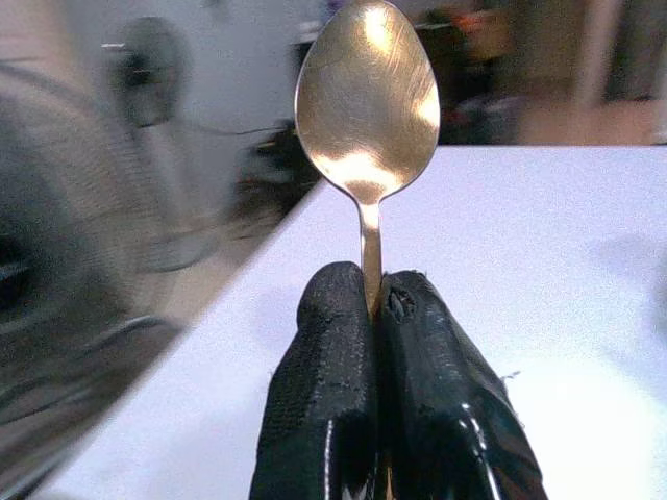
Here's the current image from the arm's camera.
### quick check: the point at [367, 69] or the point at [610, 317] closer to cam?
The point at [367, 69].

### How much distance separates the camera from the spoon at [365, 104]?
12 cm.

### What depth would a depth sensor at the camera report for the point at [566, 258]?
43 cm.

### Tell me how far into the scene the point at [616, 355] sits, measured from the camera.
31 cm.

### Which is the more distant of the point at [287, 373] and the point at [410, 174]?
The point at [410, 174].

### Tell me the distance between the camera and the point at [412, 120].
12 cm.

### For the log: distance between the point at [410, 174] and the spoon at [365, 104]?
2 cm.

